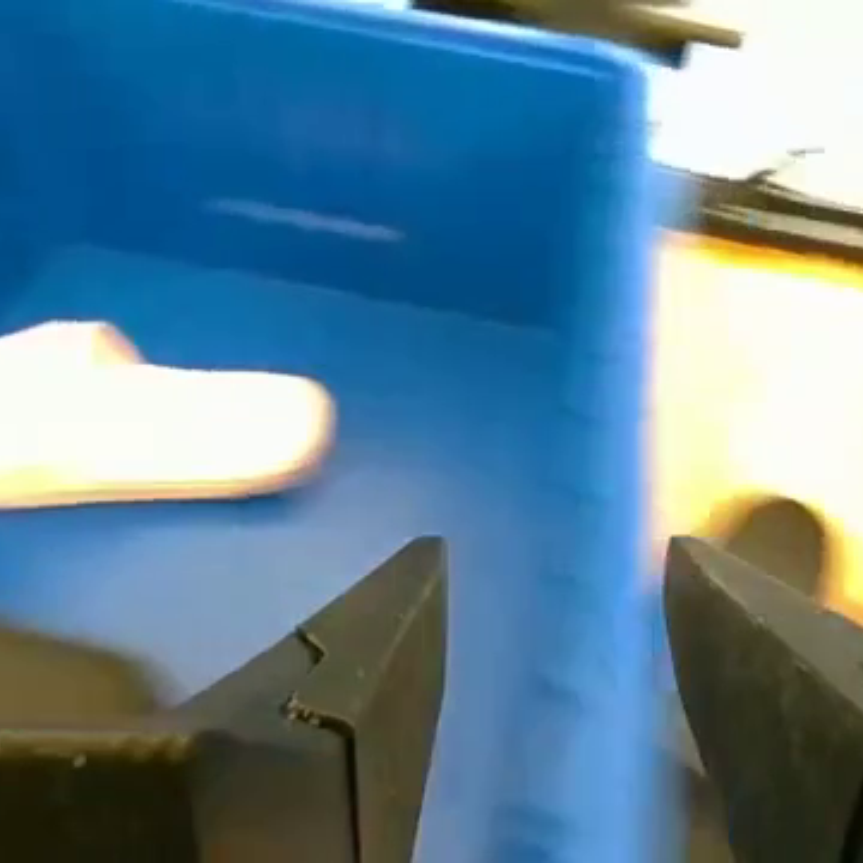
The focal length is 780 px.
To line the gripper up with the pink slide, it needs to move 222 mm to the left.
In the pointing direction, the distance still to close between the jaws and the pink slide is 309 mm.
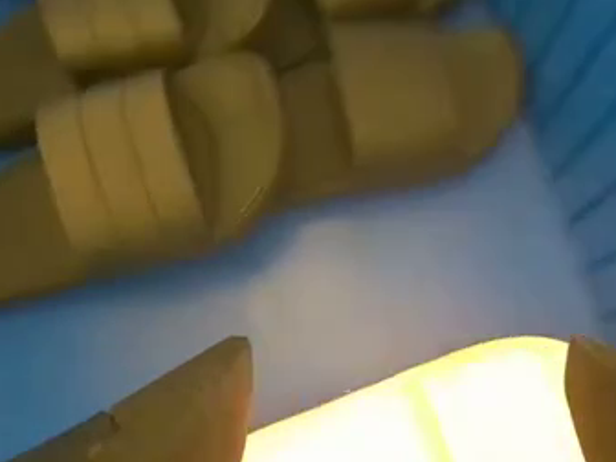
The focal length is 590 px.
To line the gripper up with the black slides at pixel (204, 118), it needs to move 89 mm to the left.
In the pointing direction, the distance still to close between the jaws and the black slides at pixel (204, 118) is 234 mm.
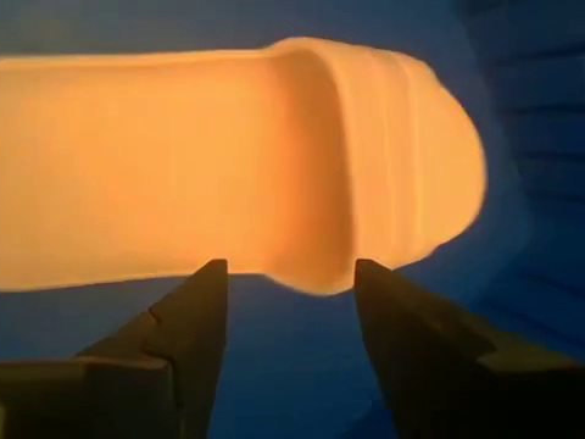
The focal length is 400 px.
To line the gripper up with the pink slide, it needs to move 45 mm to the left.
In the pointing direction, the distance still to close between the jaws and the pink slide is 67 mm.
